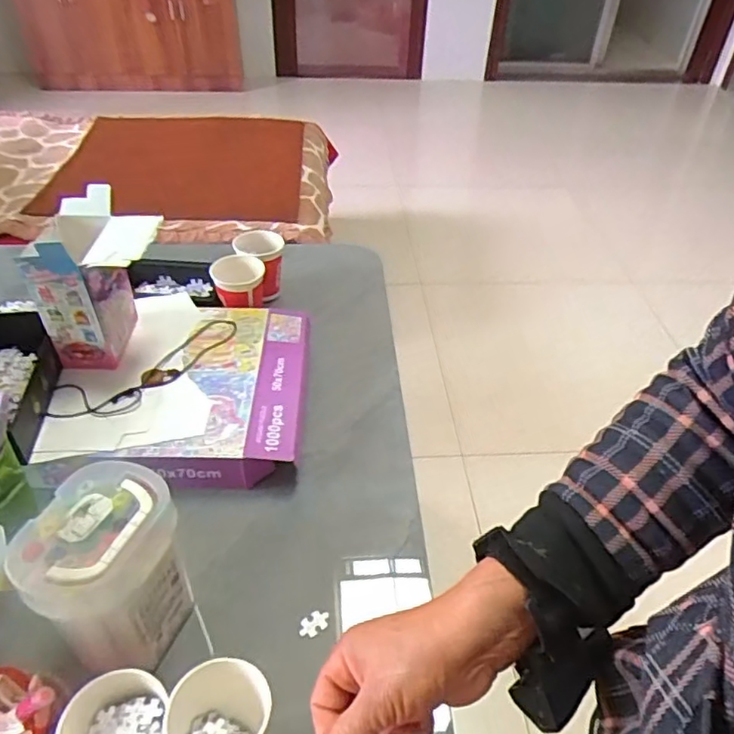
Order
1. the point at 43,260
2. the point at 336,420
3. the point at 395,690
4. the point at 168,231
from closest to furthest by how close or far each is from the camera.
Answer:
the point at 395,690, the point at 43,260, the point at 336,420, the point at 168,231

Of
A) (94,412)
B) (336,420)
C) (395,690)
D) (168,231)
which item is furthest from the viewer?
(168,231)

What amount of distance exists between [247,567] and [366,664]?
0.882 ft

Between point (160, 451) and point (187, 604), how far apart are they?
0.530 ft

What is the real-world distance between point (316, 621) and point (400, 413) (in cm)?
28.5

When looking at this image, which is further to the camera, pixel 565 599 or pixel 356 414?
pixel 356 414

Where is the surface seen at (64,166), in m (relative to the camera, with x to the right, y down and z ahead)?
(-0.821, -0.544, 1.655)

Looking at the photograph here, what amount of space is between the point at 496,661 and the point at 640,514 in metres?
0.118

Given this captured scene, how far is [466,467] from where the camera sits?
1.514 meters

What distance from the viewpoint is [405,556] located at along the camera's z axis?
0.594 metres

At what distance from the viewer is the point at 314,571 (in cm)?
58.5

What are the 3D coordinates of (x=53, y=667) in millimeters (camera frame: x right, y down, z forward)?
(-259, 249, 501)

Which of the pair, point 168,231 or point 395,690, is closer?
point 395,690

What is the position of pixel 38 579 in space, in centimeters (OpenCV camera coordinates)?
(-21.9, 14.2, 40.5)

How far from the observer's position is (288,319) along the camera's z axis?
0.795m

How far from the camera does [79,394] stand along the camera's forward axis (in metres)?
0.675

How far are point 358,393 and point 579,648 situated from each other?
0.467 m

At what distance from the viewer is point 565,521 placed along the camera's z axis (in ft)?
1.158

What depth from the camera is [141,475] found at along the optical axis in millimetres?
467

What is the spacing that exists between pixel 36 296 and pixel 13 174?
1.244m

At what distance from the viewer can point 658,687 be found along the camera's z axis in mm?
265

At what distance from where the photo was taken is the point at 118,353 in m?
0.704
